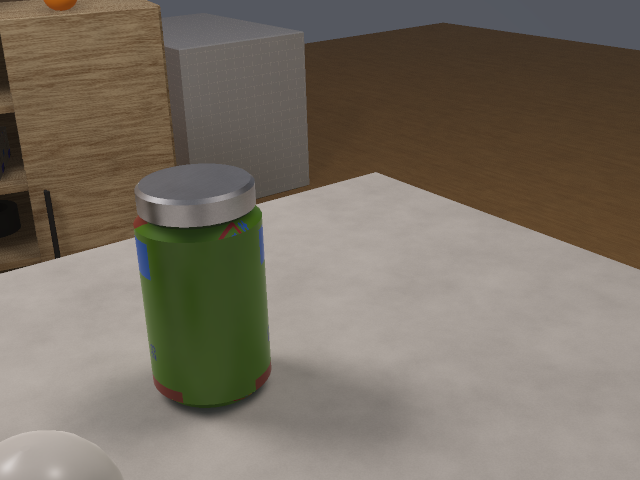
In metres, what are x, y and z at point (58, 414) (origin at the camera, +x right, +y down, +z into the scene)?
(-0.137, 0.091, 0.425)

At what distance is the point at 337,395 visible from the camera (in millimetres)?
433

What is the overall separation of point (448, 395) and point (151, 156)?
1266 millimetres

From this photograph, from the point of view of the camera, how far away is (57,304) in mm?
541

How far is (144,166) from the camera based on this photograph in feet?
5.27

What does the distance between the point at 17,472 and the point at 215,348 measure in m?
0.14

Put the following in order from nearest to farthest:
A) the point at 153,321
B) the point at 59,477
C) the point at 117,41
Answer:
the point at 59,477 → the point at 153,321 → the point at 117,41

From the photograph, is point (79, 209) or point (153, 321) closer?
point (153, 321)

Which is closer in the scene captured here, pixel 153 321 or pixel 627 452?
pixel 627 452

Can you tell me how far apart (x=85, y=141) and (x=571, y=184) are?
72.81 inches

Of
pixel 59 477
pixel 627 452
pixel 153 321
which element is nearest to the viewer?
pixel 59 477

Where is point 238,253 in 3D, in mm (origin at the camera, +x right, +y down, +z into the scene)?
(-40, 7, 394)

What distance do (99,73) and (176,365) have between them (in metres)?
1.21

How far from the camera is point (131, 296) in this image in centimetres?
54.9

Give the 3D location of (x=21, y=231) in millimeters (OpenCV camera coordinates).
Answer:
(-633, -18, 1722)

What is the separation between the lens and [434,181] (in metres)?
2.90

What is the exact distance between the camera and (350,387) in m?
0.44

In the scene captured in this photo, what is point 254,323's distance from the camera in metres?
0.42

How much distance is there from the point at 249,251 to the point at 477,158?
9.290 feet

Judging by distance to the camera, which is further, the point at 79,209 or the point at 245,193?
the point at 79,209

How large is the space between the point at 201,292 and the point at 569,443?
191mm

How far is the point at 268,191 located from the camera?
2.80m

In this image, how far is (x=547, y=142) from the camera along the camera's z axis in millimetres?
3308
